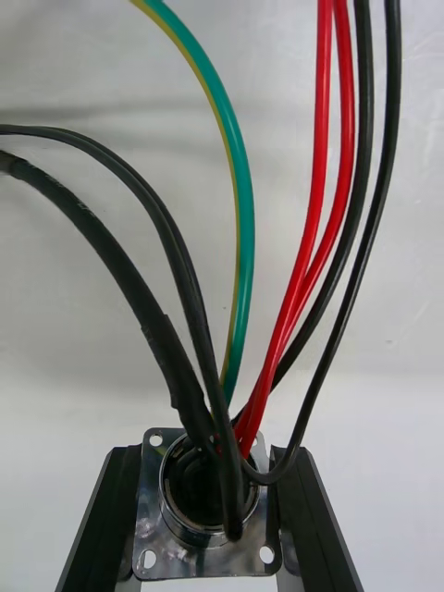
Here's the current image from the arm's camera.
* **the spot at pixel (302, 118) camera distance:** 10.5 cm
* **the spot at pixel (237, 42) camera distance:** 9.9 cm
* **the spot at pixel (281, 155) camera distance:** 10.9 cm
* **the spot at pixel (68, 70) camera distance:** 10.6 cm
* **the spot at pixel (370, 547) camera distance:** 16.8 cm
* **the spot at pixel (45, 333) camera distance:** 14.1 cm
